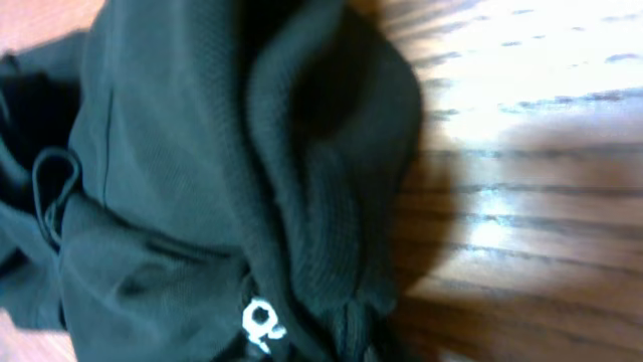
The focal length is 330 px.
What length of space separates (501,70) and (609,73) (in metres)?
0.022

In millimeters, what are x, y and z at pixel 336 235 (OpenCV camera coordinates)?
(4, 13, 73)

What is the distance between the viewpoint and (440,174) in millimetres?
95

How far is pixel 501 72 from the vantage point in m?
0.086

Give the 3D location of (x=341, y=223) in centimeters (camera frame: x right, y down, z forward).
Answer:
(0.5, 1.0, 7.3)

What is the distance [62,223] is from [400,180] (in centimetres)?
16.5

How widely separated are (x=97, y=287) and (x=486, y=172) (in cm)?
14.8

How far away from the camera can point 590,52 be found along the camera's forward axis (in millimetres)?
76

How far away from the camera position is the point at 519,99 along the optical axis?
0.084m

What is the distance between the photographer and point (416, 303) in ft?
0.326

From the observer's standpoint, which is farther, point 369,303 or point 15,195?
point 15,195

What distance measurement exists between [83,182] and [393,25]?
0.166 m

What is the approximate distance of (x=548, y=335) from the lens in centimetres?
8.2

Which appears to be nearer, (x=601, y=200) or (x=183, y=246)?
(x=601, y=200)

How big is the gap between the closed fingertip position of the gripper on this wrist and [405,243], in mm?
32

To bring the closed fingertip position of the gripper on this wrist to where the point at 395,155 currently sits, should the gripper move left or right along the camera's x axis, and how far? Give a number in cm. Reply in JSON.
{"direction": "right", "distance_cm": 2.1}

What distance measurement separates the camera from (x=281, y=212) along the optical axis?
73 millimetres

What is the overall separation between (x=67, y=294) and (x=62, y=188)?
0.054 meters

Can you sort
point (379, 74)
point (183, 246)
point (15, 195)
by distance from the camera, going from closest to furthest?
point (379, 74) < point (183, 246) < point (15, 195)

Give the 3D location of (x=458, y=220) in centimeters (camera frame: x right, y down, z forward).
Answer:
(4.0, 1.2, 9.2)

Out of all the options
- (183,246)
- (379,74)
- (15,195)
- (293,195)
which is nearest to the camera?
(293,195)

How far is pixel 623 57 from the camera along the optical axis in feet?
0.239

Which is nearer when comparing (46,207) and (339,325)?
(339,325)

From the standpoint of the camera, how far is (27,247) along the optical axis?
0.178 m

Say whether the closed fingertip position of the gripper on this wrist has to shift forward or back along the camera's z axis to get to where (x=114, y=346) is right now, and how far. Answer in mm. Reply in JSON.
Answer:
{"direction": "forward", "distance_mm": 35}

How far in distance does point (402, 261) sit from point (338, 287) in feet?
0.117

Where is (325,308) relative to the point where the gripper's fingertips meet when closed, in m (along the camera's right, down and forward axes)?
(0.002, -0.005, -0.020)
